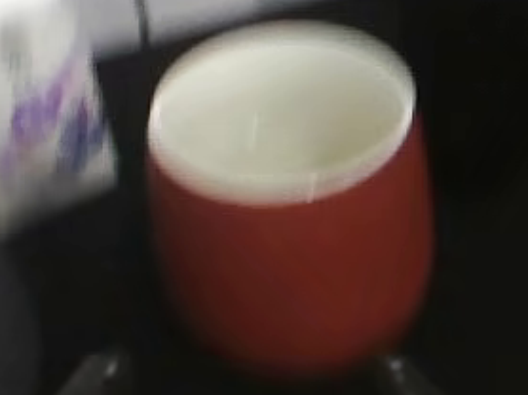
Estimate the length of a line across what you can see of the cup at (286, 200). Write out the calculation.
Actual span ≈ 8.0 cm
Edges: (152, 217), (427, 184)
Apparent span = √((427 − 152)² + (217 − 184)²) = 277 px
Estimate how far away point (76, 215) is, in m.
0.354
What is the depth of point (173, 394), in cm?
28.7
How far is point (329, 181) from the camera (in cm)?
23.9
